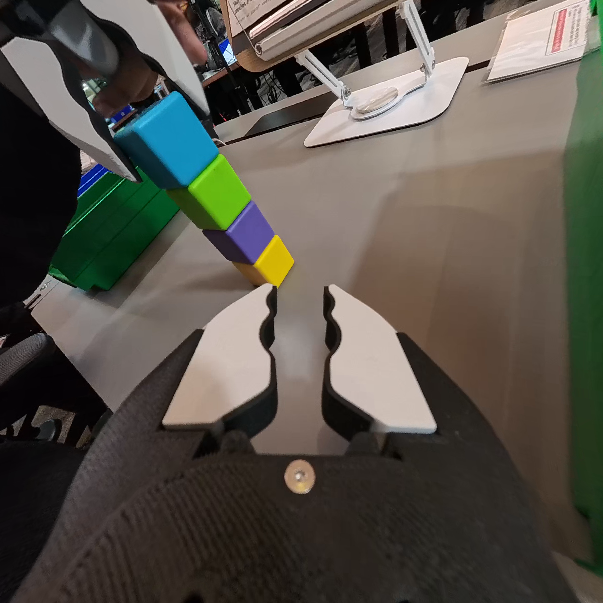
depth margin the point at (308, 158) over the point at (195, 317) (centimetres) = 11
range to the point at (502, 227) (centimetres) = 20
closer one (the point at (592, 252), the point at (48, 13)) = point at (592, 252)
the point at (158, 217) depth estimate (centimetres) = 50
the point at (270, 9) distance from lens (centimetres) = 30
